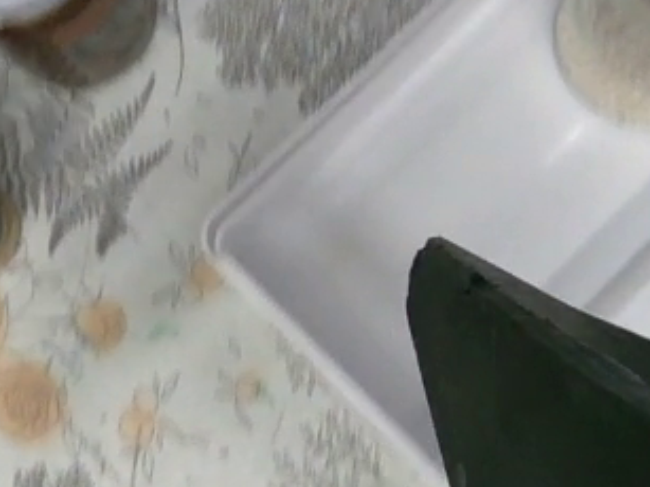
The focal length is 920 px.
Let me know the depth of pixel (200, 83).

Looking through the camera, pixel (200, 83) is about 13.4in away.

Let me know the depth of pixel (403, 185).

Looking through the camera, pixel (403, 185) is about 13.2in away.

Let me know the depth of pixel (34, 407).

Looking through the camera, pixel (34, 407) is about 12.9in away.

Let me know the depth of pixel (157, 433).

Looking through the camera, pixel (157, 433) is about 12.9in away.

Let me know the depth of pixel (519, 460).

Looking through the camera, pixel (519, 460) is about 4.5in away.

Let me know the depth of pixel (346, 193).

Looking through the camera, pixel (346, 193) is about 13.2in away.

